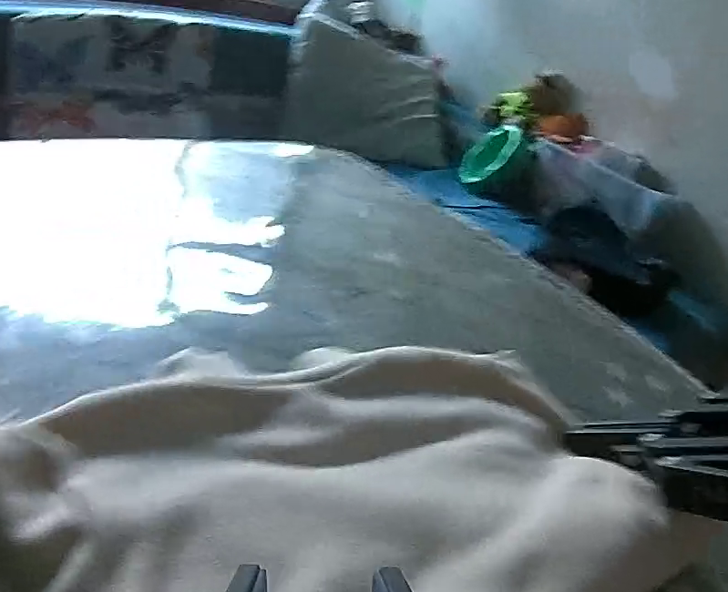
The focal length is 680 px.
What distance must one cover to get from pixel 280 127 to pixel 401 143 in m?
0.410

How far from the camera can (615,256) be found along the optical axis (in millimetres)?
1627

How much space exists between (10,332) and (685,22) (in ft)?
7.393

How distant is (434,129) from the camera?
92.89 inches

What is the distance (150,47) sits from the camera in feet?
5.945

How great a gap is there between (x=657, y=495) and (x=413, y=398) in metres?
0.108

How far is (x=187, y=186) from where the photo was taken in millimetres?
531

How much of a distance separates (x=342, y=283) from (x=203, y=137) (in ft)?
5.319

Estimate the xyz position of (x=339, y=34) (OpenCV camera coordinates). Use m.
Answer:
(-0.072, -0.911, 2.217)

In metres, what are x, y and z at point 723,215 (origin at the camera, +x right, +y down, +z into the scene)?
(1.117, -0.292, 1.896)

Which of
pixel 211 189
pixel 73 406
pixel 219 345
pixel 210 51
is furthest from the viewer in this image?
pixel 210 51

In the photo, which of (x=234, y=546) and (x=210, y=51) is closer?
(x=234, y=546)

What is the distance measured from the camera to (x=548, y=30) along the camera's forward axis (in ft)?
7.686

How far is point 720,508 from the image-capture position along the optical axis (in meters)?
0.210

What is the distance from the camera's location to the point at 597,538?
0.684 feet

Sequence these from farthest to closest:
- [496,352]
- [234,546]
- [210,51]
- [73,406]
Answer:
[210,51]
[496,352]
[73,406]
[234,546]

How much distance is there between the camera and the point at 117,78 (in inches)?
69.35

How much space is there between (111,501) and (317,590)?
67mm

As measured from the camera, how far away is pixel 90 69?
67.22 inches

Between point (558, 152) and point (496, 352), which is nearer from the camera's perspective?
point (496, 352)

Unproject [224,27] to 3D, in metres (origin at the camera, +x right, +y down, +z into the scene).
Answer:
(-0.416, -0.856, 1.982)

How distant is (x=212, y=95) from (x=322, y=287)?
1.794 m

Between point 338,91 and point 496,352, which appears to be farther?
point 338,91
